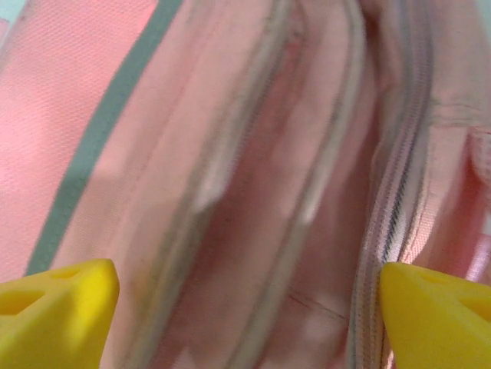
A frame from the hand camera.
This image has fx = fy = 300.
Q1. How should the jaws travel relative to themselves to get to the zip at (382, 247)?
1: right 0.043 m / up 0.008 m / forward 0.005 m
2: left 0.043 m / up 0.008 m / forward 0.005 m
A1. 1

